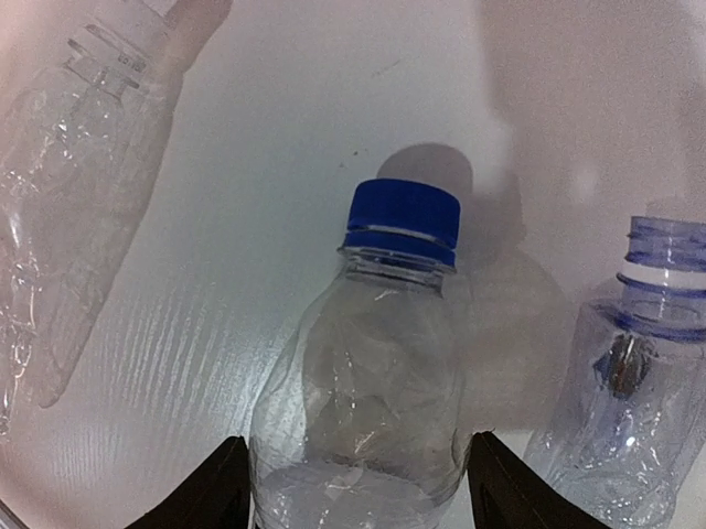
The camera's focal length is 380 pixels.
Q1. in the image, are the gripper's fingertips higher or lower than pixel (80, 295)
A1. The gripper's fingertips are lower in the image.

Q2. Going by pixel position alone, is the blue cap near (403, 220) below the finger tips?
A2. No.

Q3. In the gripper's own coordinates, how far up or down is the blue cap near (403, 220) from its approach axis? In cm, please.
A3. The gripper should go 5.6 cm up.

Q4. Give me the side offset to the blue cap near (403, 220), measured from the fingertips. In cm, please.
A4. For the blue cap near (403, 220): 1.2 cm right.

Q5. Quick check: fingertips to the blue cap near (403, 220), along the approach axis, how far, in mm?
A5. Looks like 30 mm.

